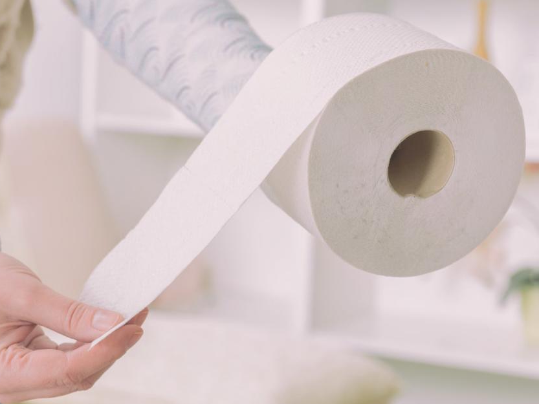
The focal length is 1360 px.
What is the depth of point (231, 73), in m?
0.892
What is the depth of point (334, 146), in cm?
78.0
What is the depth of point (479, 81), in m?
0.791
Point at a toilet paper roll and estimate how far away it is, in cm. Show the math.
Pixel: (340, 159)
Endpoints: (84, 288), (514, 97)
Span in pixels = √((514 − 84)² + (288 − 97)²) = 471 px
True span ≈ 28.0 cm
Distance from the camera = focal length × true span ÷ span in pixels = 1360 × 28.0 ÷ 471 = 80.8 cm
